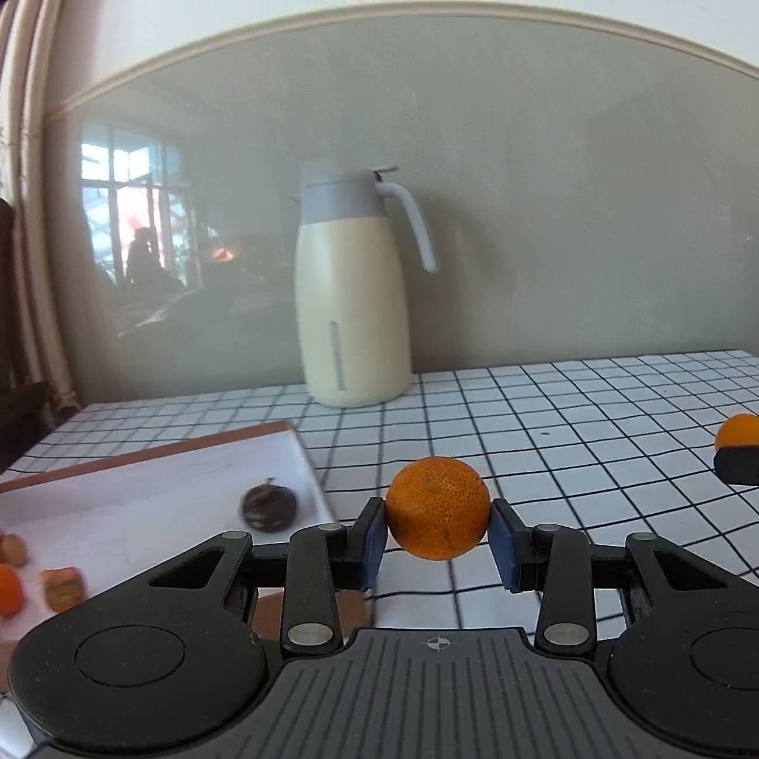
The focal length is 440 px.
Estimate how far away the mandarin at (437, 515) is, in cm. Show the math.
Physical size: about 3.5 cm
Edges: (437, 456), (437, 560)
Size in the image = 560 - 456 = 104 px
Depth = focal length * physical size / size in the image = 440 * 3.5 / 104 = 14.8 cm
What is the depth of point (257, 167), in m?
0.52
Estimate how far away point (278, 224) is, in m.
0.55
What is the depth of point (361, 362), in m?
0.48
